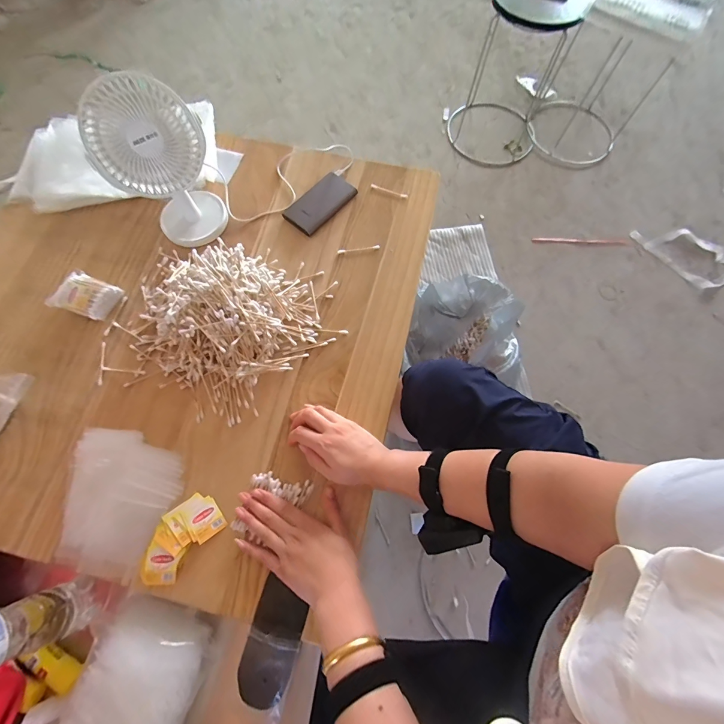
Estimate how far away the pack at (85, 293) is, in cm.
55.4
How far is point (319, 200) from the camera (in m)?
0.627
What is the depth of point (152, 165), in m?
0.470
